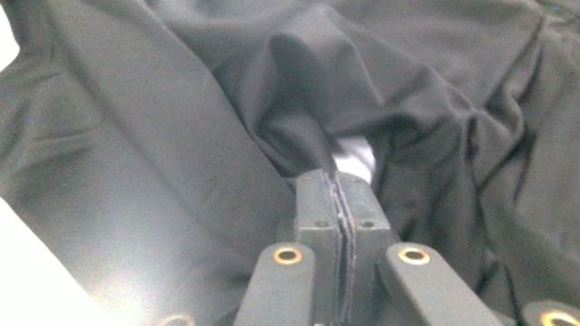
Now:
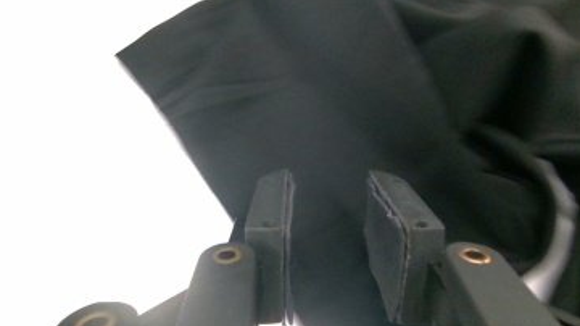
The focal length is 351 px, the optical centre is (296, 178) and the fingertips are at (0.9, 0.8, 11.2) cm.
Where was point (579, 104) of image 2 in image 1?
[362, 83]
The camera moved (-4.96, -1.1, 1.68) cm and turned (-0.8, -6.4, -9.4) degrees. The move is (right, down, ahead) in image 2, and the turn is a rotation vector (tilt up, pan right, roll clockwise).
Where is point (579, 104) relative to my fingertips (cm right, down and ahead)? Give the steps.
Match in image 1: (362, 83)
Lens distortion: small
With the camera's turn undone = (362, 83) rotated by (0.8, 6.4, 9.4) degrees = (420, 91)
Parallax in x = 420 - 579 = -159 px
Pixels from centre = 420 - 296 = 124 px
Depth = (focal length · move right - pixels from centre · move ahead) / parallax = (351 · (-4.96) - 124 · 1.68) / (-159) = (-1740.96 - 208.32) / (-159) = -1949.28 / (-159) = 12.3 cm
Right of the camera = (x - centre x) · depth / focal length = (579 - 296) · 12.3 / 351 = 9.9 cm
Down from the camera = (y - centre y) · depth / focal length = (104 - 178) · 12.3 / 351 = -2.6 cm
From the fingertips = (right, down, depth) - fingertips = (9.9, -2.6, 12.3) - (0.9, 0.8, 11.2) = (9.0, -3.4, 1.1) cm
Between the fingers? no
